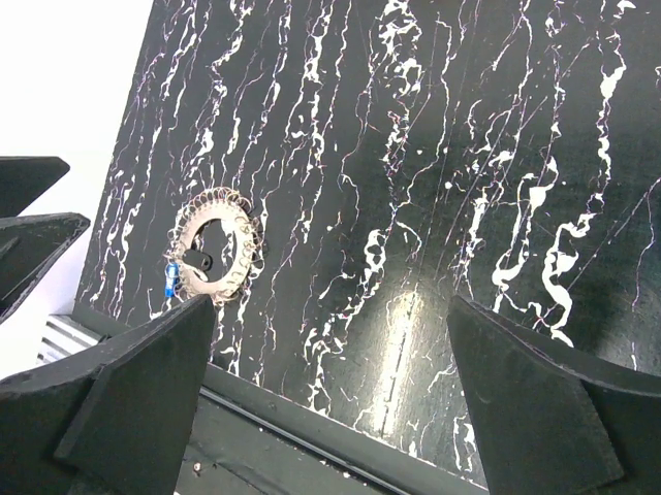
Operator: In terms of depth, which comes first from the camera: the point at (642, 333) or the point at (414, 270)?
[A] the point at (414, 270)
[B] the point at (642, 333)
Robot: [B] the point at (642, 333)
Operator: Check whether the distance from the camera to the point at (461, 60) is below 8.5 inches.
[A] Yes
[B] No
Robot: [B] No
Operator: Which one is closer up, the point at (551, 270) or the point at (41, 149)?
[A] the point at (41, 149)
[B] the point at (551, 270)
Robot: [B] the point at (551, 270)
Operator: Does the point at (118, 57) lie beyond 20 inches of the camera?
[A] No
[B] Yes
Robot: [B] Yes
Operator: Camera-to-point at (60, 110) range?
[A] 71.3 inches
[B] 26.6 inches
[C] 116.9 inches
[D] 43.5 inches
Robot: [B] 26.6 inches
